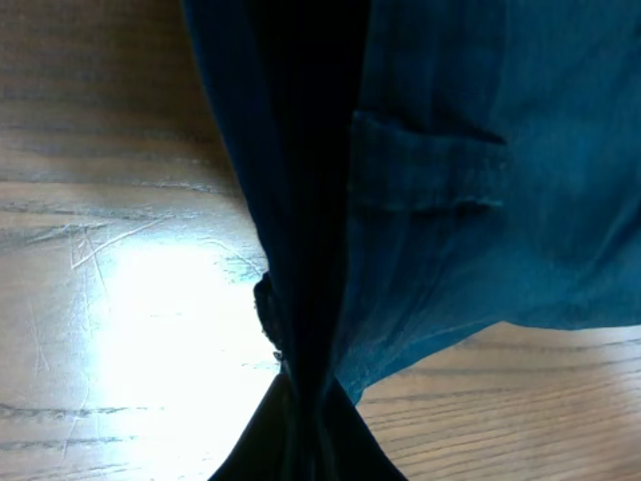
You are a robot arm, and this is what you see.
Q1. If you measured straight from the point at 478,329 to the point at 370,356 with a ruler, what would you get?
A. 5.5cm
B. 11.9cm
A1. A. 5.5cm

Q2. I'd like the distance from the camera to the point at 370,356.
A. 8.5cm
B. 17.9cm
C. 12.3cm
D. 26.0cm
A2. B. 17.9cm

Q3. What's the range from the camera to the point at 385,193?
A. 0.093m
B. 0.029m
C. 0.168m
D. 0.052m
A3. C. 0.168m

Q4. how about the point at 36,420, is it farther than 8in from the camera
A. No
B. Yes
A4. A. No

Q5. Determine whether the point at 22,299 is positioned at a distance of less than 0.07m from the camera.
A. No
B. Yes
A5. A. No

